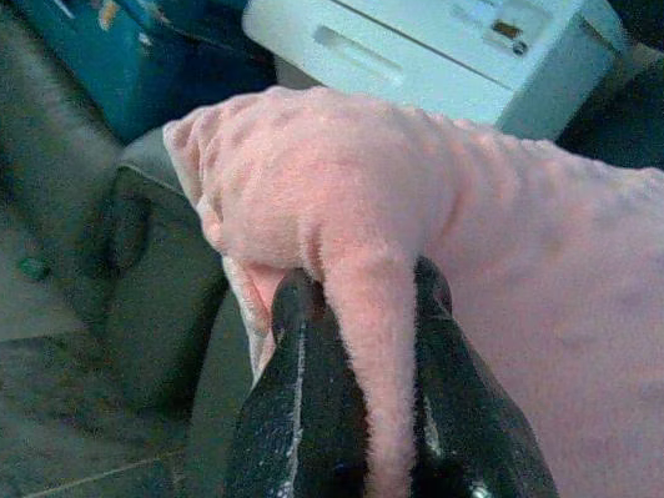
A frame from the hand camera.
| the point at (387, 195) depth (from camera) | 8.4 cm |
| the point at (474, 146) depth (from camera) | 14.7 cm |
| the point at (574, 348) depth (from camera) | 11.3 cm |
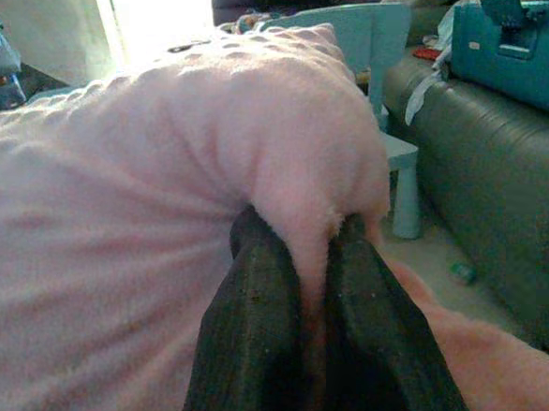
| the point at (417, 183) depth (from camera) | 107.0 cm |
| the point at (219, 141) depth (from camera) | 9.4 cm |
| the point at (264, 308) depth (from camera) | 6.3 cm |
